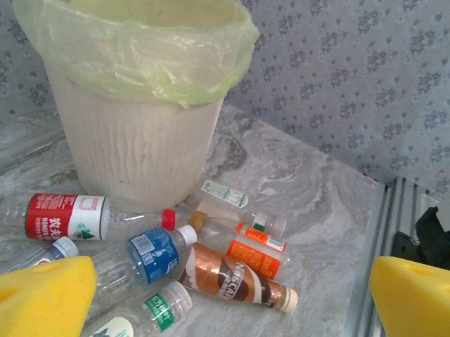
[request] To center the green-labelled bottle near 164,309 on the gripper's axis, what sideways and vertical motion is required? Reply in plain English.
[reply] The in-plane displacement from the gripper axis to the green-labelled bottle near 164,309 amounts to 76 millimetres left and 209 millimetres down.
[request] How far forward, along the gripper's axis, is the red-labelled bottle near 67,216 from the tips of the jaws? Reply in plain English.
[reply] Measured along the approach axis, the fingertips are short of the red-labelled bottle near 67,216 by 225 millimetres.
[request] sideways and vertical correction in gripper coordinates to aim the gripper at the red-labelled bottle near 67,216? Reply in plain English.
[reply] To center the red-labelled bottle near 67,216 on the tool axis, the gripper moves 215 millimetres left and 139 millimetres down.
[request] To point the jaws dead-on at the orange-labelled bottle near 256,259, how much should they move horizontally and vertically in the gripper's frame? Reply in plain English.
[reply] The in-plane displacement from the gripper axis to the orange-labelled bottle near 256,259 amounts to 36 millimetres right and 207 millimetres down.
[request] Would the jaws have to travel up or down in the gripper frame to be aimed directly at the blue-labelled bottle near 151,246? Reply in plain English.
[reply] To aim directly at the blue-labelled bottle near 151,246, the end effector must shift, in its own frame, down.
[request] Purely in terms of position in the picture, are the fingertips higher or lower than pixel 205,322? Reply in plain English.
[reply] The fingertips are higher in the picture.
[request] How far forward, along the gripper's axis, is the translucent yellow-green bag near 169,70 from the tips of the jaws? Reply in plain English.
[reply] Measured along the approach axis, the fingertips are short of the translucent yellow-green bag near 169,70 by 215 millimetres.
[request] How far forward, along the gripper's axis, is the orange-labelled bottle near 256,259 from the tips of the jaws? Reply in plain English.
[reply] Measured along the approach axis, the fingertips are short of the orange-labelled bottle near 256,259 by 223 millimetres.
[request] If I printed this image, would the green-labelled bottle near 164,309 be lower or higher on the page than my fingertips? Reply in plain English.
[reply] The green-labelled bottle near 164,309 is lower in the image.
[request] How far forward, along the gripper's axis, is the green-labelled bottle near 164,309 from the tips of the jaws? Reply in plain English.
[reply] Measured along the approach axis, the fingertips are short of the green-labelled bottle near 164,309 by 143 millimetres.
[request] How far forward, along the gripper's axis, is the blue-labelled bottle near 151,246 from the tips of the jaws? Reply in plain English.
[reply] Measured along the approach axis, the fingertips are short of the blue-labelled bottle near 151,246 by 203 millimetres.
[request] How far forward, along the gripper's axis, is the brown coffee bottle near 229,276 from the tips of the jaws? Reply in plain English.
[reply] Measured along the approach axis, the fingertips are short of the brown coffee bottle near 229,276 by 188 millimetres.
